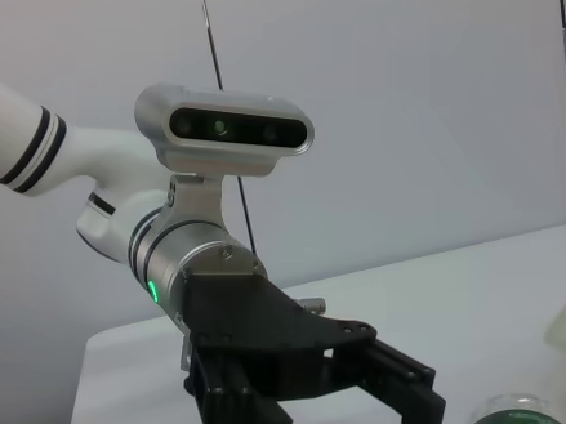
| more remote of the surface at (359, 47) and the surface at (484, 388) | surface at (359, 47) |
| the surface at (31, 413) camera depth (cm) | 86.0 |
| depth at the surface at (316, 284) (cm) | 87.7 |
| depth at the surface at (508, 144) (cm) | 91.9 |
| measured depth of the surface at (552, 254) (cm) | 82.8 |
